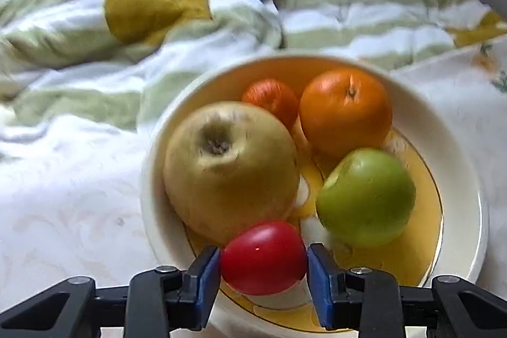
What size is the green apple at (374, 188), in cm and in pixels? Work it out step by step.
True size ≈ 5.3 cm
Endpoints: (343, 245), (393, 154)
Size in the image = √((393 − 343)² + (245 − 154)²) = 104 px
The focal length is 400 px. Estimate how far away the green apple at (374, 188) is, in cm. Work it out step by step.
Depth = focal length × true size / size in the image = 400 × 5.3 / 104 = 20.4 cm
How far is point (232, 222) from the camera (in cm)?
18.4
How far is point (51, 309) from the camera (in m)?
0.08
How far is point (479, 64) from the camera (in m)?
0.34
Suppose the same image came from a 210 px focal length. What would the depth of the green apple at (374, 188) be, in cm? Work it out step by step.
Depth = focal length × true size / size in the image = 210 × 5.3 / 104 = 10.7 cm
